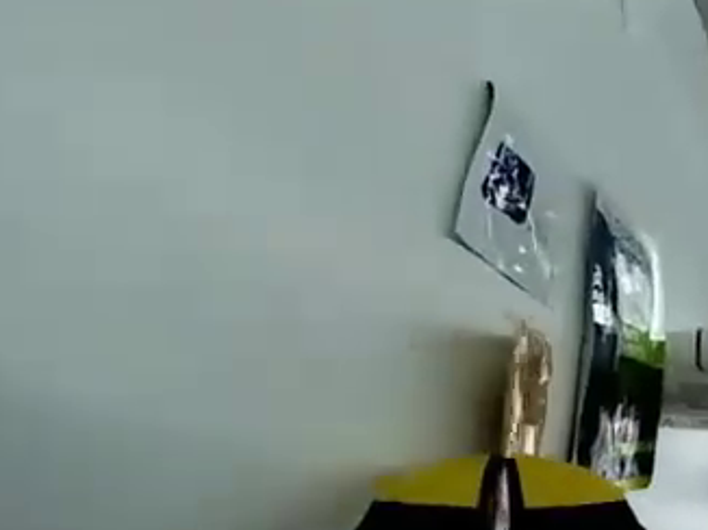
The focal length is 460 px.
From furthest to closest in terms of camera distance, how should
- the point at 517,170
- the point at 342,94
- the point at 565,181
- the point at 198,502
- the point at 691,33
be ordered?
1. the point at 691,33
2. the point at 565,181
3. the point at 517,170
4. the point at 342,94
5. the point at 198,502

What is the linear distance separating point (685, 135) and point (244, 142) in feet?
1.488

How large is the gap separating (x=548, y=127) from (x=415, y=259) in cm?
9.6

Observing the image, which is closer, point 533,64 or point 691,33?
point 533,64

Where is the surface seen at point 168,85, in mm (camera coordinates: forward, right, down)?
(78, -38, -32)

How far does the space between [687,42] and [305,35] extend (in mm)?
651

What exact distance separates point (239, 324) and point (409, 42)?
0.288 feet

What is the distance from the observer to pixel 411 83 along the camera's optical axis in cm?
11.9

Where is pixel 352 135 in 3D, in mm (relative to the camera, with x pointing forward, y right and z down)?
(106, -1, -30)

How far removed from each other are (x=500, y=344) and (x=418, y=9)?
0.106 meters

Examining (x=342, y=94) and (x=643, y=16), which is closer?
(x=342, y=94)

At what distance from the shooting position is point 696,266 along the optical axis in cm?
33.6

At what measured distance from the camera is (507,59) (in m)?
0.150

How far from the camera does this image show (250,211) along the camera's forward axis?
89 millimetres

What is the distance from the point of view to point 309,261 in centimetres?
9.7

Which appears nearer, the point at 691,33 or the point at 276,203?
the point at 276,203

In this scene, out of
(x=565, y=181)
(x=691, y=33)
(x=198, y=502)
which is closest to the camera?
(x=198, y=502)

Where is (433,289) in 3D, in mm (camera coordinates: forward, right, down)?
(120, 21, 7)

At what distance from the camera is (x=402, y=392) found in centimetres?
11.1

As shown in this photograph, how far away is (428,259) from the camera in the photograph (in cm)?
12.0

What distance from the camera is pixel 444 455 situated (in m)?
0.117

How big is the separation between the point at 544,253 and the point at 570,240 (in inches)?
0.92

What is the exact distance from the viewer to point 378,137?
111 millimetres
